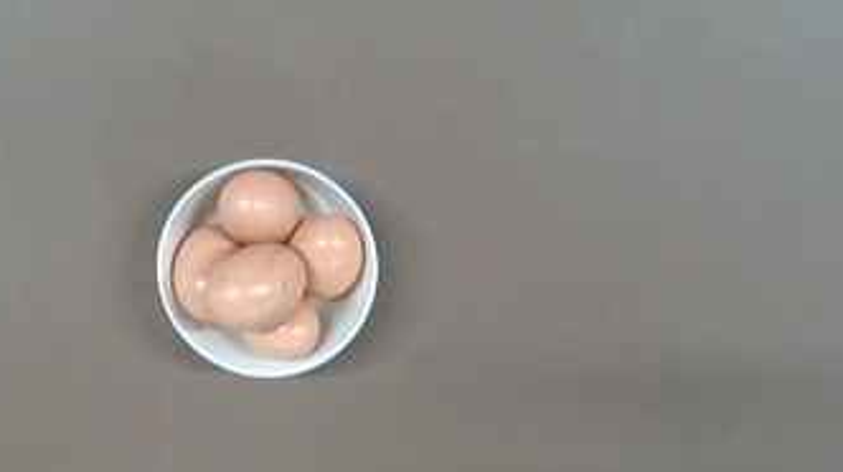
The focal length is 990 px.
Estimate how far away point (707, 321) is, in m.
0.58
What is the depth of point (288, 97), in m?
0.55
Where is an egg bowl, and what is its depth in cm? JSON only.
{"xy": [341, 313], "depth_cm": 55.0}
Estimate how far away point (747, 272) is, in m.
0.57
